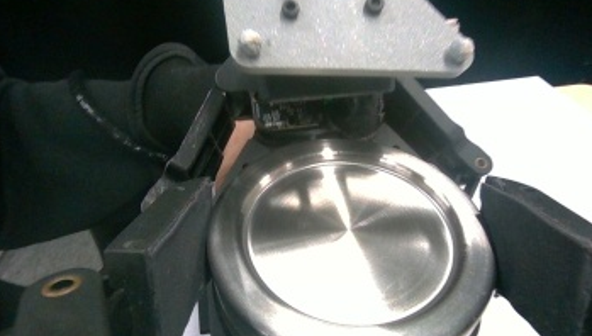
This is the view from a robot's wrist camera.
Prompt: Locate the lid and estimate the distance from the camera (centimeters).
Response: column 345, row 236, 8.5 cm

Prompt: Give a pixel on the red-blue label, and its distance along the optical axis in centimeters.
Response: Not found

